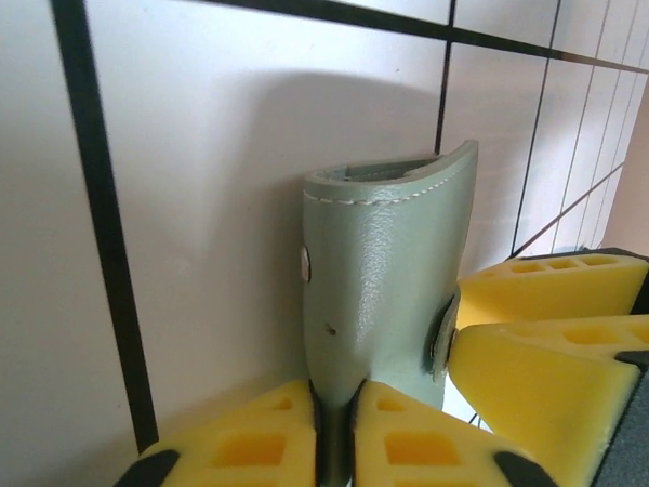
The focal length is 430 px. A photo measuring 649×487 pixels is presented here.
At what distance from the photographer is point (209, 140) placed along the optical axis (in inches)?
2.76

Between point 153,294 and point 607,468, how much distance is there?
9.3 centimetres

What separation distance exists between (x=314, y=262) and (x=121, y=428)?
1.69 inches

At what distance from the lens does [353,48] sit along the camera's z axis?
9.1cm

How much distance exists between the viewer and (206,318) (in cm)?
7.9

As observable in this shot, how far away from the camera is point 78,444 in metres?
0.066

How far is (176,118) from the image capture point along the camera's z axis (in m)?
0.065

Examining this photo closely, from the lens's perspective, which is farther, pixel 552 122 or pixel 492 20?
pixel 552 122

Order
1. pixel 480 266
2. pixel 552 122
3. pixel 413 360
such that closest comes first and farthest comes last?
pixel 413 360 < pixel 480 266 < pixel 552 122

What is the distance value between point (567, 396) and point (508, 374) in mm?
14

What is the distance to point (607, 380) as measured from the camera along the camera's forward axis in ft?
0.264

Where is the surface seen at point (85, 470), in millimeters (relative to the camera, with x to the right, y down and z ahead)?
(-38, 36, 68)

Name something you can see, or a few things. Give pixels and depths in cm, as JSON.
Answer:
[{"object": "sage-green soft leather card holder", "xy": [386, 267], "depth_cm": 8.2}]

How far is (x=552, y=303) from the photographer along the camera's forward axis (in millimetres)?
138

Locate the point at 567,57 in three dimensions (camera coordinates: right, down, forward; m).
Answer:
(0.123, -0.094, 0.213)

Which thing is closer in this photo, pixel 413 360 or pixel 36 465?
pixel 36 465

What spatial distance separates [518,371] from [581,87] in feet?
0.738

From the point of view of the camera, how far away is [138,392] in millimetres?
72
